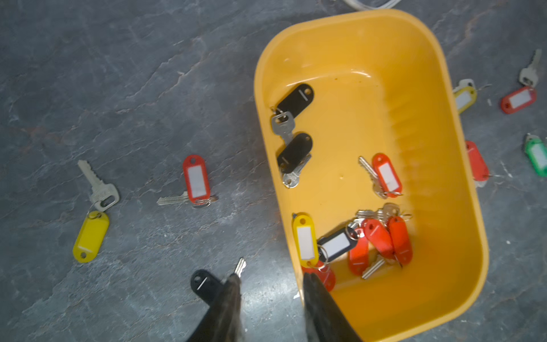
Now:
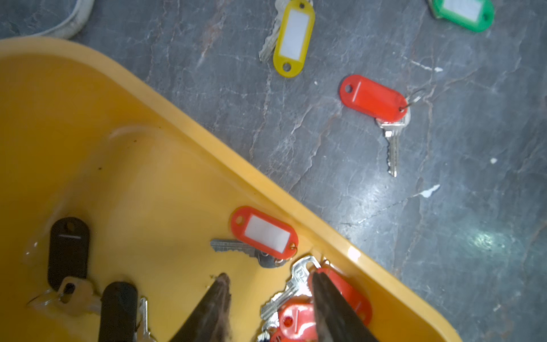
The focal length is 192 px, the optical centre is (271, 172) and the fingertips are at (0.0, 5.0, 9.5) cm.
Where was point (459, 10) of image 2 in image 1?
[537, 157]
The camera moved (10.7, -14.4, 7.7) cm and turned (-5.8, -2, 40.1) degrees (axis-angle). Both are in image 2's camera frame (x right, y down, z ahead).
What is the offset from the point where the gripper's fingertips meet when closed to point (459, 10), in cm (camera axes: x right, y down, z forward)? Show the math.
Match in image 1: (537, 157)
Lens distortion: small, but non-square pixels can throw off triangulation
Depth by eye: about 13.8 cm
Right of the camera: about 13.6 cm
Down from the camera: about -11.0 cm
From the fingertips = (right, down, depth) - fingertips = (13.6, -11.0, 13.8) - (0.0, 5.0, 9.5) = (13.6, -16.0, 4.3) cm
Is that point where the fingertips would close? no
